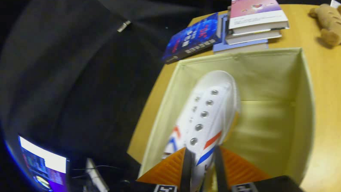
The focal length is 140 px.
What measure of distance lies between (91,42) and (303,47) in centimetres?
101.2

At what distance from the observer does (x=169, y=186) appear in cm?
7.1

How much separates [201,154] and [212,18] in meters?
0.51

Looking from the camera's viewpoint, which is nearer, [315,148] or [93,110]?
[315,148]

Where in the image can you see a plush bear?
[332, 25]

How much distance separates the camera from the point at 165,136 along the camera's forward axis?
195 mm

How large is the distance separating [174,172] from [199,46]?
41.9cm

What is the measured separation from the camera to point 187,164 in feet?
0.36

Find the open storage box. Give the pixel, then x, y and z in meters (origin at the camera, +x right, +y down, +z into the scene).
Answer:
(304,105), at (0.155, 0.014, 0.110)

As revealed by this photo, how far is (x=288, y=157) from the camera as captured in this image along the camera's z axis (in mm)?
171

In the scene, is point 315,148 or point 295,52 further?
point 315,148

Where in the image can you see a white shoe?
(206, 117)

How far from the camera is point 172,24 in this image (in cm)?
83.1

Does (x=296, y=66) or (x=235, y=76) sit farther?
(x=235, y=76)

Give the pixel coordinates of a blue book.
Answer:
(191, 39)

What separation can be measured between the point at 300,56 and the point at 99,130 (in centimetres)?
97.9

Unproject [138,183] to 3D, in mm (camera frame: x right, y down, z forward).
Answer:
(-25, 65, 74)

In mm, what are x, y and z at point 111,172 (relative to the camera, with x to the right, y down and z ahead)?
(-468, 613, 817)

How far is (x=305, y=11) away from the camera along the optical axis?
0.754 feet

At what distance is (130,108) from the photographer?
930mm

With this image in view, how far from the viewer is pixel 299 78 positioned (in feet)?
0.45
